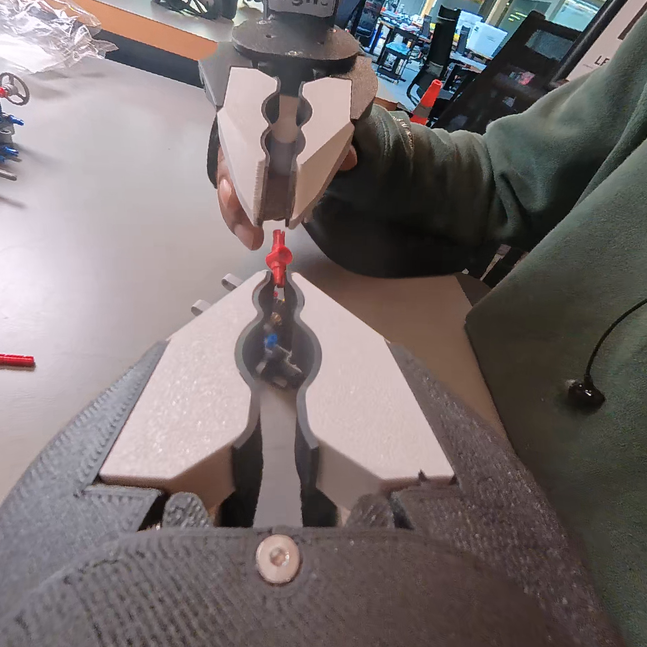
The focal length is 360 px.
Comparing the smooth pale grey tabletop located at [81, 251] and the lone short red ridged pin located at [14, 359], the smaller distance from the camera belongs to the lone short red ridged pin.
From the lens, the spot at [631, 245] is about 22.9 centimetres away.
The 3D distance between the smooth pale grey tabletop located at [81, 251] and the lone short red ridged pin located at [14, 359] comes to 9.5 centimetres.
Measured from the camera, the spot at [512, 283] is 29.1 centimetres away.
